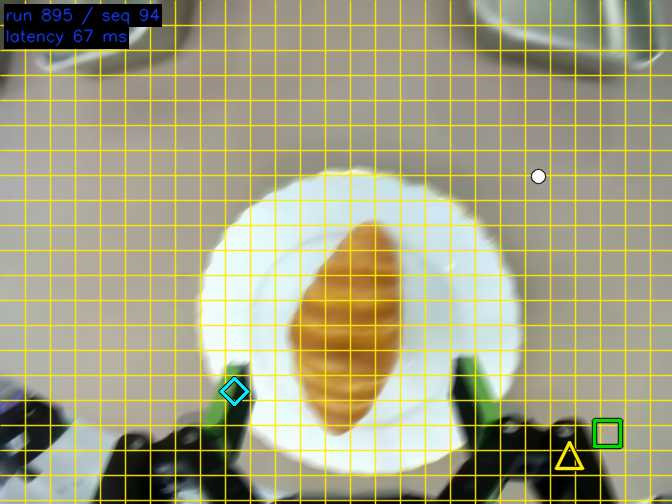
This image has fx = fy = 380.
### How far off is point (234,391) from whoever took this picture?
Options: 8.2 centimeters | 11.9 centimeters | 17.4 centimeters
11.9 centimeters

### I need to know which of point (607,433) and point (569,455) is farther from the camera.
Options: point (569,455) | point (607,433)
point (607,433)

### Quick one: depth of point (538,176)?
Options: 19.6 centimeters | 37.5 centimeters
19.6 centimeters

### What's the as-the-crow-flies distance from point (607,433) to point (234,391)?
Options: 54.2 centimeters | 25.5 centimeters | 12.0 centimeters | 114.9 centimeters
25.5 centimeters

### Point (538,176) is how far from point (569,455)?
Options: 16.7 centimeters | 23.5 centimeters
16.7 centimeters

